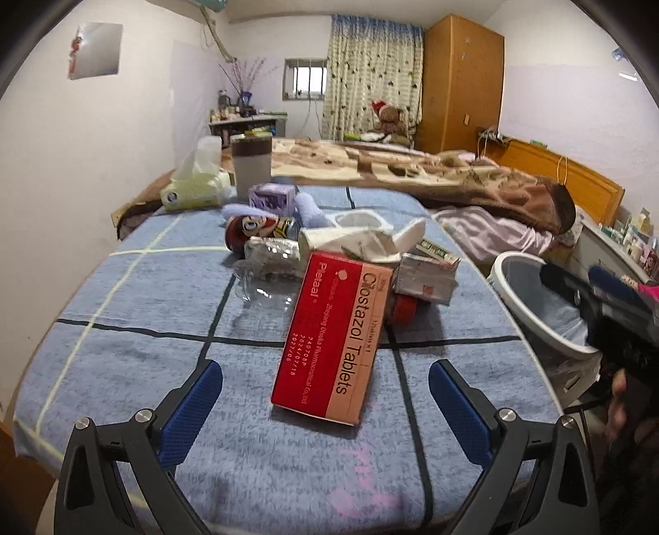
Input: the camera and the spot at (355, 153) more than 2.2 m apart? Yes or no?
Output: no
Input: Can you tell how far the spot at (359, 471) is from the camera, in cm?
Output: around 12.3 cm
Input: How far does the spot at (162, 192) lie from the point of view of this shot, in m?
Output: around 0.406 m
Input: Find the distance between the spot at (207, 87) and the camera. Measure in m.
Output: around 1.598 m
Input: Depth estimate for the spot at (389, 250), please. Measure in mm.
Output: around 216 mm
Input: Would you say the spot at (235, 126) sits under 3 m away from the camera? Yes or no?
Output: yes
